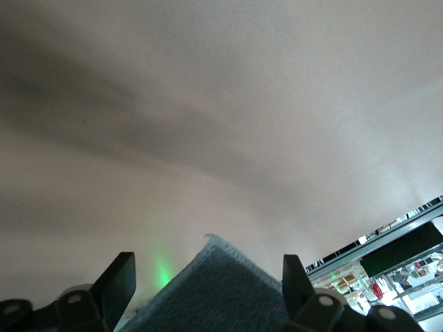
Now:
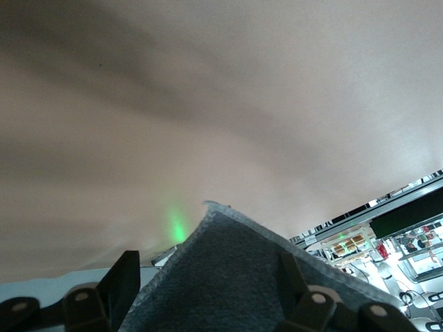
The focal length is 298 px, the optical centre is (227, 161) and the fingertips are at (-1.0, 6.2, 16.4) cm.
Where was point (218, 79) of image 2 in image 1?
[204, 126]
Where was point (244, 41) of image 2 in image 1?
[226, 92]
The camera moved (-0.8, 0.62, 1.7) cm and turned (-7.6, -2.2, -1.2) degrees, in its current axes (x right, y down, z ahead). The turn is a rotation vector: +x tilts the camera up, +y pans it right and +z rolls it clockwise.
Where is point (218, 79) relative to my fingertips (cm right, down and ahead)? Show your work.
In image 1: (204, 126)
Lens distortion: small
Without the rotation = (204, 126) rotated by (7.6, 2.2, 1.2) degrees = (216, 85)
Disparity in y = 85 − 79 = 6 px, too small to triangulate
Depth ≈ 34.5 cm
Right of the camera = (x − centre x) × depth / focal length = (218 − 227) × 34.5 / 298 = -1.0 cm
Down from the camera = (y − centre y) × depth / focal length = (79 − 161) × 34.5 / 298 = -9.5 cm
Offset = (right, down, depth) − fingertips = (-1.0, -9.5, 34.5) − (-1.0, 6.2, 16.4) = (0.0, -15.7, 18.1) cm
Between the fingers? no
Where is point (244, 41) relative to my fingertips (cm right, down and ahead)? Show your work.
In image 1: (226, 92)
Lens distortion: small, but there's too little parallax to triangulate reliably
Depth ≈ 30.7 cm
Right of the camera = (x − centre x) × depth / focal length = (244 − 227) × 30.7 / 298 = 1.8 cm
Down from the camera = (y − centre y) × depth / focal length = (41 − 161) × 30.7 / 298 = -12.4 cm
Offset = (right, down, depth) − fingertips = (1.8, -12.4, 30.7) − (-1.0, 6.2, 16.4) = (2.8, -18.6, 14.3) cm
Between the fingers? no
